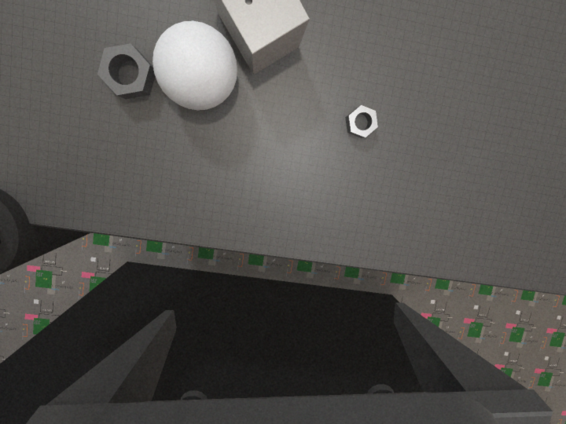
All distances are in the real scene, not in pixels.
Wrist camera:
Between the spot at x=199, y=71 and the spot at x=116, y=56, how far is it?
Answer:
9 centimeters
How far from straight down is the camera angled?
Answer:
10 deg
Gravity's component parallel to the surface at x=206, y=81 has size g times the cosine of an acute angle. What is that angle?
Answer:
53 deg
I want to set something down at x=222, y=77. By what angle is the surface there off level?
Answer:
51 deg
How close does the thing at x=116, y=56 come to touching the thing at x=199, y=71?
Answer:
1 centimeter
